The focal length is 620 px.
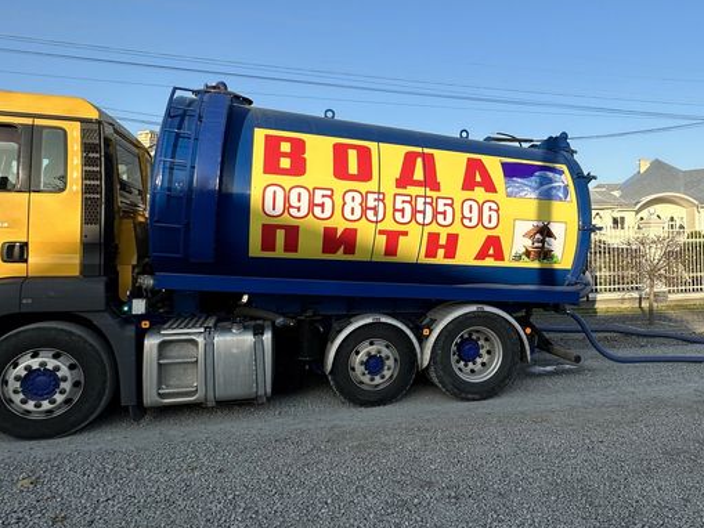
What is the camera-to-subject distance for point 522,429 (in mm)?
5168

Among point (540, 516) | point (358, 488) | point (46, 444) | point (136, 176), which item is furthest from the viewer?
point (136, 176)

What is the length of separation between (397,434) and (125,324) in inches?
101

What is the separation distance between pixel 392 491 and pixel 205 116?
3755 millimetres

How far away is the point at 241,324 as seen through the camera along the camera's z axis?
6.23 meters

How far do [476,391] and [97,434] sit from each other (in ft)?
11.2

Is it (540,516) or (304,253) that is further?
(304,253)

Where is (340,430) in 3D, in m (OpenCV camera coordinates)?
(-0.05, 1.41, 5.42)

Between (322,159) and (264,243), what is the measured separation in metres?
0.97

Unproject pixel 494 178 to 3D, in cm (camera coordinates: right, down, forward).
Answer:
(155, -92, 648)

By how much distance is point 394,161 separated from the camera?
20.4 ft

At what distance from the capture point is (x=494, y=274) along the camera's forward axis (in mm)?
6557

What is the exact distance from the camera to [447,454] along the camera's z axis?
464 centimetres

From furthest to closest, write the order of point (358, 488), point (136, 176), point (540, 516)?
point (136, 176)
point (358, 488)
point (540, 516)

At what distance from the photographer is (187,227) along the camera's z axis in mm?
5929

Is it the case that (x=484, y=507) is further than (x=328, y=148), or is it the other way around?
(x=328, y=148)

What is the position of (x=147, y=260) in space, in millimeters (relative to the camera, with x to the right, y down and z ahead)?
(-1893, -45, 6436)

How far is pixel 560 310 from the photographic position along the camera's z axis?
6952 millimetres

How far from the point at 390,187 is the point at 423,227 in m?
0.53

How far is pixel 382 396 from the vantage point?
6233 millimetres

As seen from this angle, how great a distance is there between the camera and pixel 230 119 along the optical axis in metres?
6.05

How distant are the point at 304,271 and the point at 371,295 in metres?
0.69

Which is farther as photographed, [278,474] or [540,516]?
[278,474]
